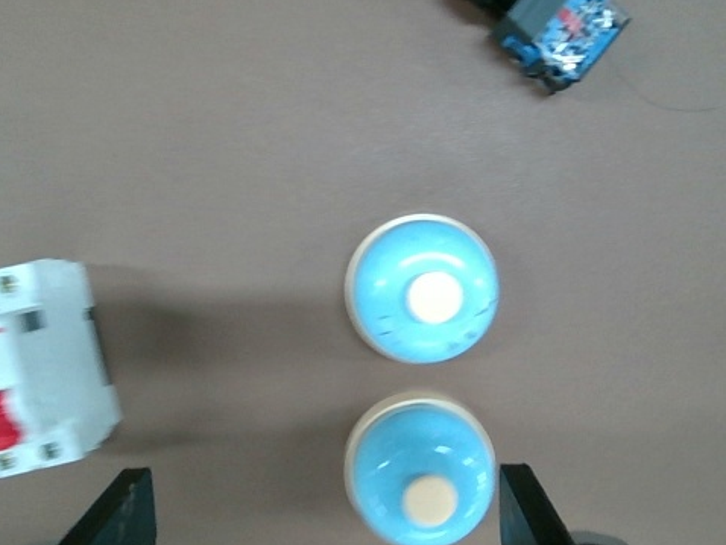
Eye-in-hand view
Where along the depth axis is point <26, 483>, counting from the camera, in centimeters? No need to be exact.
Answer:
26 centimeters
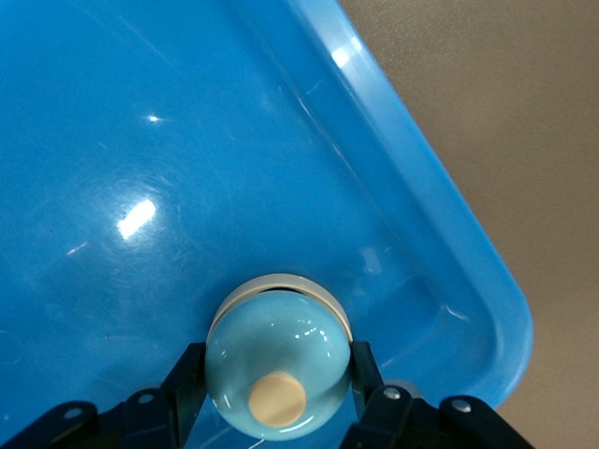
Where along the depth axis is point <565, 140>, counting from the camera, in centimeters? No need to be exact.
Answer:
15 centimeters
